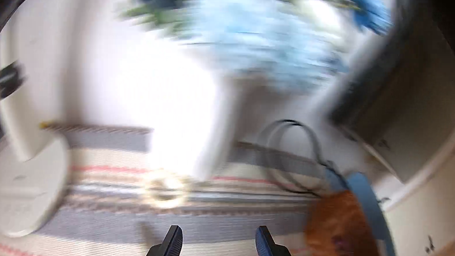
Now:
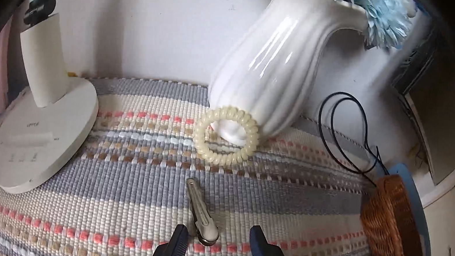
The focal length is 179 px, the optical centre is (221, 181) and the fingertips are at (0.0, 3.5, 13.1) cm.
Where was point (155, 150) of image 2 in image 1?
[118, 199]
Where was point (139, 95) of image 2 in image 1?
[100, 149]
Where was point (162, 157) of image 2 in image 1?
[123, 205]
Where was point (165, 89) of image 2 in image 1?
[121, 140]
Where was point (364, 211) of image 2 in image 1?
[308, 229]
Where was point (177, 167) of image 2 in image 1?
[135, 212]
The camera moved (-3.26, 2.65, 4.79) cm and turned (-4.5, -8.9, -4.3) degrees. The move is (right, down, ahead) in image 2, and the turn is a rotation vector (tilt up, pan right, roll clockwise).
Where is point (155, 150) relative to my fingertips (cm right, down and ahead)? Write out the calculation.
In image 1: (118, 199)
Lens distortion: too large to triangulate
Estimated depth ~ 15.4 cm
Right of the camera ~ -6.0 cm
Down from the camera ~ -2.9 cm
Offset = (right, down, depth) - fingertips = (-6.0, -2.9, 15.4) - (0.0, 3.5, 13.1) = (-6.0, -6.4, 2.3) cm
Would closing now pinch that exact spot? no
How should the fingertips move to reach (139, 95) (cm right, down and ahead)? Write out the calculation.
In image 1: (100, 149)
Lens distortion: too large to triangulate
Estimated depth ~ 17.6 cm
Right of the camera ~ -9.5 cm
Down from the camera ~ -10.1 cm
Offset = (right, down, depth) - fingertips = (-9.5, -10.1, 17.6) - (0.0, 3.5, 13.1) = (-9.5, -13.6, 4.5) cm
Would closing now pinch that exact spot? no
